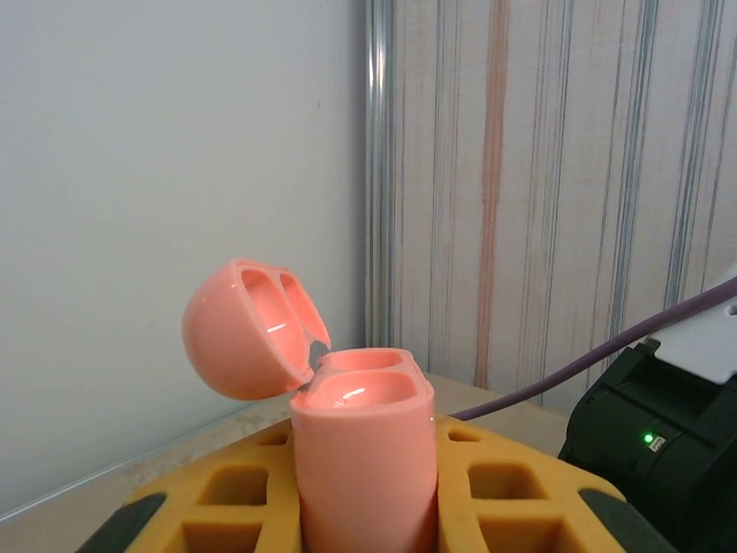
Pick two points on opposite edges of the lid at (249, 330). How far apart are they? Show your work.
True span ≈ 2.0 cm
Edge pixels: (214, 273), (288, 391)
Span in pixels = sqrt((288 - 214)^2 + (391 - 273)^2) = 139 px
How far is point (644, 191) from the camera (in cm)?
67.7
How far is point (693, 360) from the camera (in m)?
0.209
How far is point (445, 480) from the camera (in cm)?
6.4
